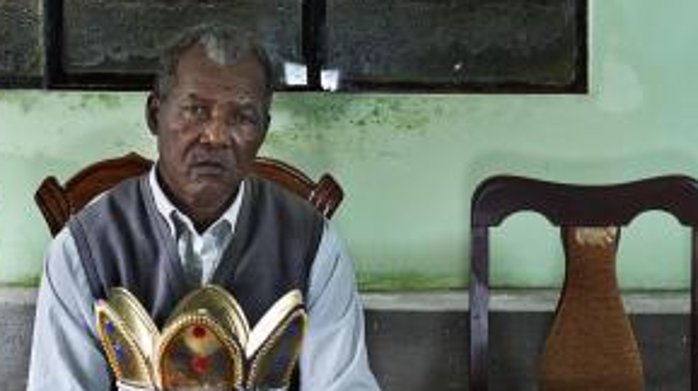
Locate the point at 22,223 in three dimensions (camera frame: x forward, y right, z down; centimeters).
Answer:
(295, -66, 6)

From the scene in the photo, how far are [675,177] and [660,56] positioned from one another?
65 cm

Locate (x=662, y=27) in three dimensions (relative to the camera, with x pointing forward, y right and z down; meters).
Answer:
(3.03, 0.63, -0.34)

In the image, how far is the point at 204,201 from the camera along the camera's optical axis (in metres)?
2.19

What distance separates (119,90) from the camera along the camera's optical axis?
2.96m

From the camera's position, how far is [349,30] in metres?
3.02

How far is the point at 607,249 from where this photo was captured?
2459 mm

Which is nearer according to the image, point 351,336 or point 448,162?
point 351,336

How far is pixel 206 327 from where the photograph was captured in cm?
151

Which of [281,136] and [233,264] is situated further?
[281,136]

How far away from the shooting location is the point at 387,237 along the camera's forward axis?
3.02m

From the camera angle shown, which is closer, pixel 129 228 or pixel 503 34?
pixel 129 228

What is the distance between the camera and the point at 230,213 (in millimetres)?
2220

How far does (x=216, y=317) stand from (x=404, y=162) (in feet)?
4.99

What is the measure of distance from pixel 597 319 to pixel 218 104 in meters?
0.76

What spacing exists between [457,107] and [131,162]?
2.50 feet

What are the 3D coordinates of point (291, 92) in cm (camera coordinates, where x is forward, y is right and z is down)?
(299, -12, -21)

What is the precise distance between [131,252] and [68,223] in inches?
5.5

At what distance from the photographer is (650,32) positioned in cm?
303

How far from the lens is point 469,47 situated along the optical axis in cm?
305

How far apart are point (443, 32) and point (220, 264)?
3.38 ft
